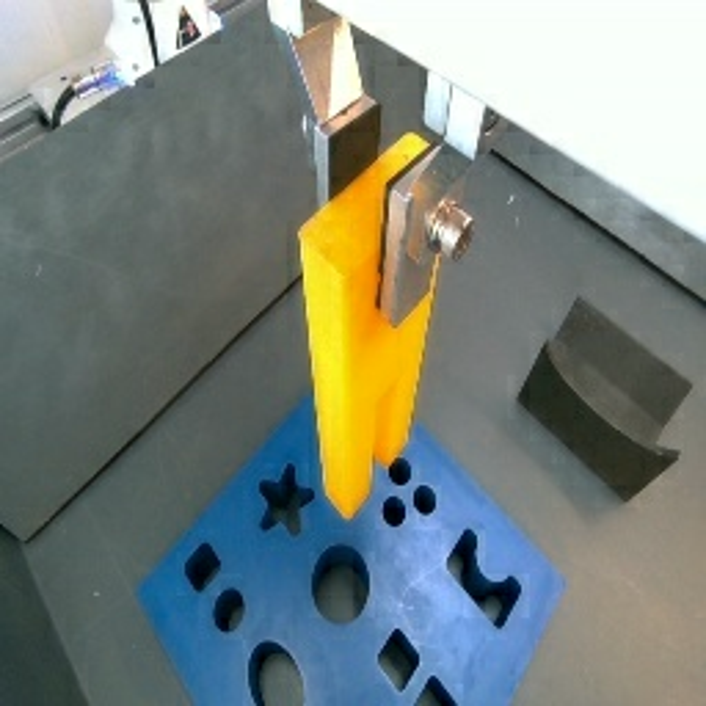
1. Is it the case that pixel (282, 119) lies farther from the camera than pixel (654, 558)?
Yes.
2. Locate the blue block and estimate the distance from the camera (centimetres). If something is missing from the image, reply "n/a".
(208, 588), 31.9 cm
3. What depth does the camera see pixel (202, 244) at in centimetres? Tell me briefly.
It's roughly 44.4 cm from the lens.
